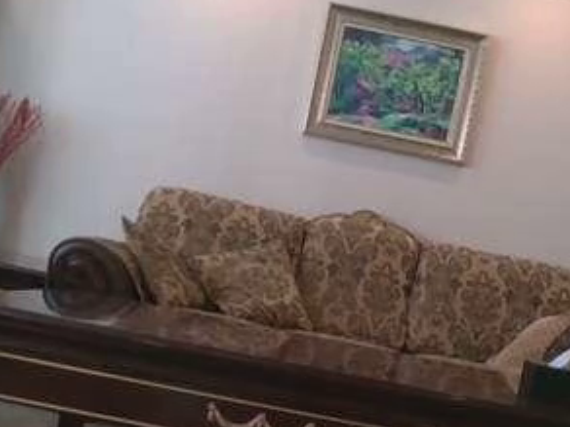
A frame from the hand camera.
Q: What's the distance to pixel (326, 182) from the camera position?
Options: 22.3 ft | 12.4 ft
A: 12.4 ft
Q: What's the distance to pixel (250, 197) from the camera position?
Options: 12.5 ft | 17.6 ft | 25.0 ft
A: 12.5 ft
Q: What's the distance to pixel (315, 125) from the camera position?
Options: 3.1 ft | 4.9 ft | 7.8 ft | 12.5 ft
A: 12.5 ft
Q: What's the distance to pixel (133, 77) from the camera position?
Options: 6.2 ft | 12.8 ft
A: 12.8 ft
